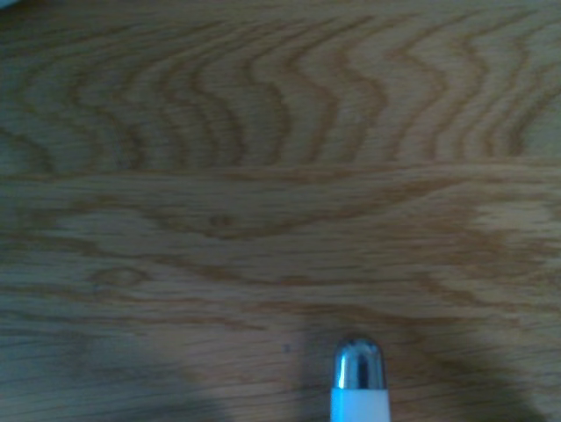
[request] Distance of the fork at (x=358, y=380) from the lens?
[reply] about 5.6 inches
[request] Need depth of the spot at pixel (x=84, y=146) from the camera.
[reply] about 6.8 inches
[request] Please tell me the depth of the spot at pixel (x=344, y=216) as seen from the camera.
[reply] about 6.5 inches
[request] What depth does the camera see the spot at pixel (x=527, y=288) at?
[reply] about 6.3 inches
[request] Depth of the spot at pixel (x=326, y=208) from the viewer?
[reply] about 6.6 inches
